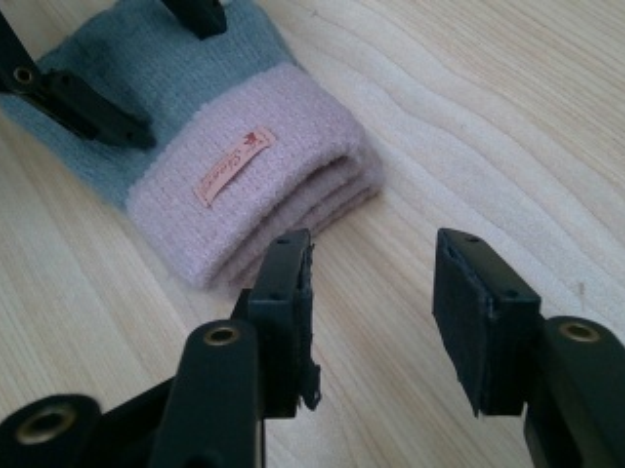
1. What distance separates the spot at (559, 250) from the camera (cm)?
Roughly 14.7 cm
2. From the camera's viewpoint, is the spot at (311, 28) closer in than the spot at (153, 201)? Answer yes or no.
No
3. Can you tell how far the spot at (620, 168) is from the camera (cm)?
Roughly 15.2 cm
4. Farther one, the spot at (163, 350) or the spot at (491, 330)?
The spot at (163, 350)
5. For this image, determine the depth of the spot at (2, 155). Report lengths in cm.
Roughly 20.8 cm
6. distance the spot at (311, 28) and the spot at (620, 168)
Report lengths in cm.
Roughly 14.3 cm
